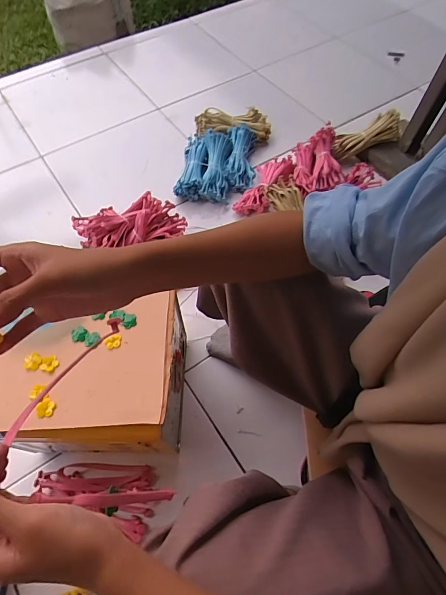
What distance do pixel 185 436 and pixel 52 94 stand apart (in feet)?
3.56

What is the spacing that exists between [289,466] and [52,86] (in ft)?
4.13

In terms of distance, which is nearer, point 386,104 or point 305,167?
point 305,167

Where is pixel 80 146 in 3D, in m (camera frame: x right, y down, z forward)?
(-0.415, -0.439, 1.044)

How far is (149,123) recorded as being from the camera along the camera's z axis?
42.13 inches

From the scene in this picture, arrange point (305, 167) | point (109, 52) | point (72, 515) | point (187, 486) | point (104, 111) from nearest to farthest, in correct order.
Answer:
1. point (72, 515)
2. point (187, 486)
3. point (305, 167)
4. point (104, 111)
5. point (109, 52)

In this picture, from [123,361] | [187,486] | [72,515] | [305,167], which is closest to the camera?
[72,515]

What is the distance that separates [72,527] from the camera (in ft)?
0.74

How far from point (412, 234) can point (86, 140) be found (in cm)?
102.6

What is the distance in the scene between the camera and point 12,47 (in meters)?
1.66

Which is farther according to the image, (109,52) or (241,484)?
(109,52)

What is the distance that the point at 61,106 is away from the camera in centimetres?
108.3

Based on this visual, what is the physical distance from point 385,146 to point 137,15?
1423 mm

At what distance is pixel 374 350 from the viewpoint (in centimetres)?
29.8

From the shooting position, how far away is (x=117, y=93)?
45.38 inches

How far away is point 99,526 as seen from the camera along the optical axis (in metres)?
0.24

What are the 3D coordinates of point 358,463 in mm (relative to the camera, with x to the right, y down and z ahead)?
(158, 193, 419)

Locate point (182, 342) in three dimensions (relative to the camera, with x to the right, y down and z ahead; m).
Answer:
(-0.082, 0.091, 0.721)

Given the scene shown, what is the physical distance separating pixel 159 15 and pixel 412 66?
1.24 metres

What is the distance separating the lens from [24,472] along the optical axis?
0.64 metres

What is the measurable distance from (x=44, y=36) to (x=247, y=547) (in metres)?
2.25

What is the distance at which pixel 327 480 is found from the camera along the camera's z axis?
0.45 metres

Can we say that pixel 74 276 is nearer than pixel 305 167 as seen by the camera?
Yes
